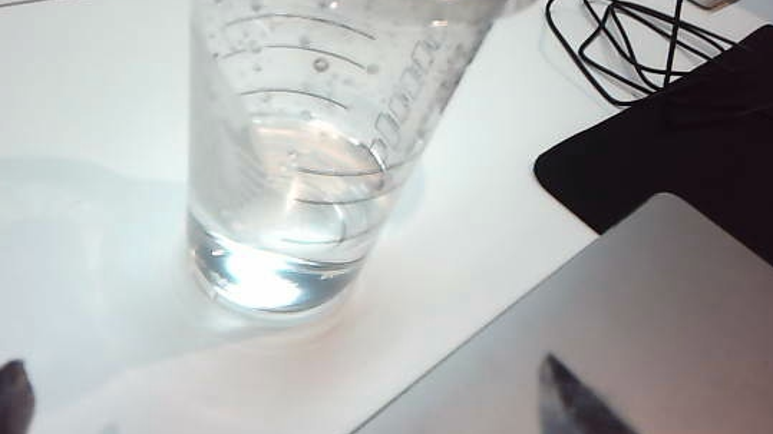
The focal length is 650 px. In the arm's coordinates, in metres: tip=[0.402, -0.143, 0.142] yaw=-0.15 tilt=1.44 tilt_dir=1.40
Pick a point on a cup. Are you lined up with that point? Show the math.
Cup: pixel (334, 63)
Spot straight below the gripper: below the image
Offset right in the image ≈ 0.004 m
Offset up in the image ≈ 0.072 m
Image right, in the arm's axes = (cos(yaw), sin(yaw)) = (cos(-0.15), sin(-0.15)) = (0.989, -0.149)
Image up, in the arm's axes = (-sin(yaw), cos(yaw)) = (0.149, 0.989)
Move = offset right · image right + offset up · image up = 0.004 · (0.989, -0.149) + 0.072 · (0.149, 0.989) = (0.015, 0.071) m
New position = tip + move = (0.402, -0.143) + (0.015, 0.071) = (0.417, -0.072) m
Distance to move = √(0.015² + 0.071²) = 0.073 m
Lined up (within 0.02 m)? 0.073 ≥ 0.02, so no
